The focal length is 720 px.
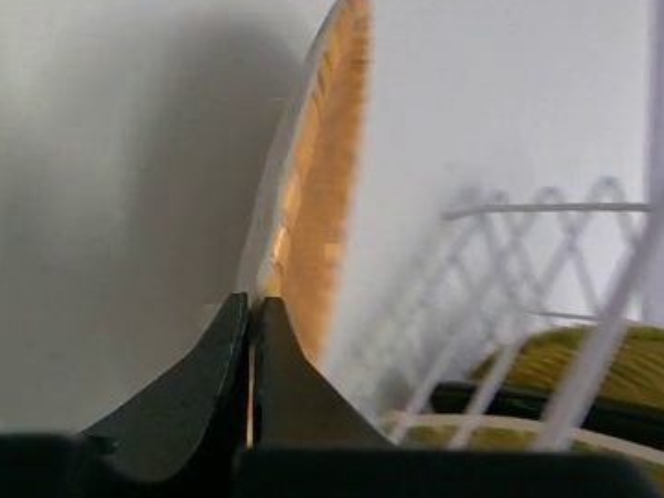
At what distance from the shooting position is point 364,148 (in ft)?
1.094

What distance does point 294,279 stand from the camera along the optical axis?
249mm

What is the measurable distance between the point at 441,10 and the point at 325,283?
168 mm

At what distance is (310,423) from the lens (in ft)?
0.271

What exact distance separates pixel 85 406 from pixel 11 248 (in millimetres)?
63

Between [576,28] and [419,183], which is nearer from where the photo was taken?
[419,183]

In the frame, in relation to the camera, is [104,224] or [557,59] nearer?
[104,224]

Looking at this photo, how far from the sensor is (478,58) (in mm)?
392

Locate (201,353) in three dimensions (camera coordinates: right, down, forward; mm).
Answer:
(-20, 16, 108)

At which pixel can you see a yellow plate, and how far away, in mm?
(657, 371), 347 mm

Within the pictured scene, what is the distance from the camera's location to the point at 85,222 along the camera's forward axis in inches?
9.23

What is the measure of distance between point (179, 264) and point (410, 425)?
0.451ft

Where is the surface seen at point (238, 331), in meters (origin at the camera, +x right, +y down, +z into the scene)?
(-0.015, 0.013, 0.119)

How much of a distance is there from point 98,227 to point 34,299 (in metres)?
0.032

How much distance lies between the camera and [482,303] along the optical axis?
433mm

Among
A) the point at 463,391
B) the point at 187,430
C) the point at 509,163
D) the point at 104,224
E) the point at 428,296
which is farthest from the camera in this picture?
the point at 509,163

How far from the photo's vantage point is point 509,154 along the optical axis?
0.433m

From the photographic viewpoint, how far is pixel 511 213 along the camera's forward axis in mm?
447
